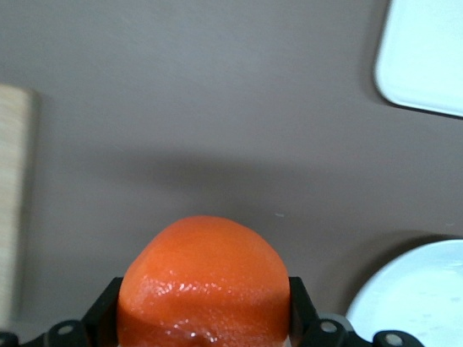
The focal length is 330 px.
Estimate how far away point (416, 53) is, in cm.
32.3
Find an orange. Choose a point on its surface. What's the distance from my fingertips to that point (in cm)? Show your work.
Where the fingertips would meet: pixel (206, 289), depth ≈ 16.4 cm
Orange: pixel (204, 297), depth ≈ 12.1 cm
Forward = object depth - fingertip depth = 12.1 - 16.4 = -4.3 cm
Right of the fingertips ≈ 0.2 cm
Down from the fingertips ≈ -1.3 cm
Distance = sqrt(forward^2 + right^2 + down^2) = sqrt((-4.3)^2 + 0.2^2 + (-1.3)^2) = 4.5 cm
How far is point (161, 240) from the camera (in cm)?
14.4
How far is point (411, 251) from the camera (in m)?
0.347
